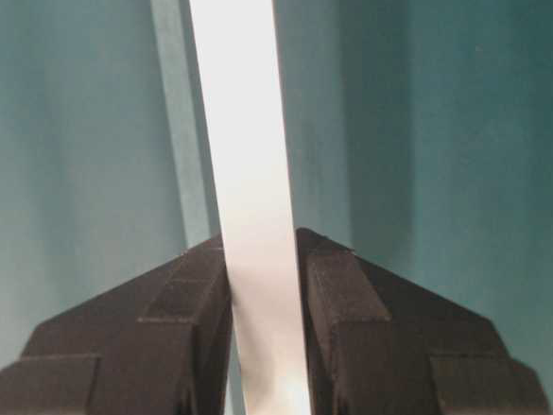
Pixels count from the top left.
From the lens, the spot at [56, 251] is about 11.4in away.
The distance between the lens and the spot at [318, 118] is 11.3in.
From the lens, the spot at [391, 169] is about 11.7in away.
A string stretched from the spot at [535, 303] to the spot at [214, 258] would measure 10.0in.
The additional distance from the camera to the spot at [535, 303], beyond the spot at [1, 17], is 2.7in.
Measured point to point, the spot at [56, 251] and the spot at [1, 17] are 4.2in apart.
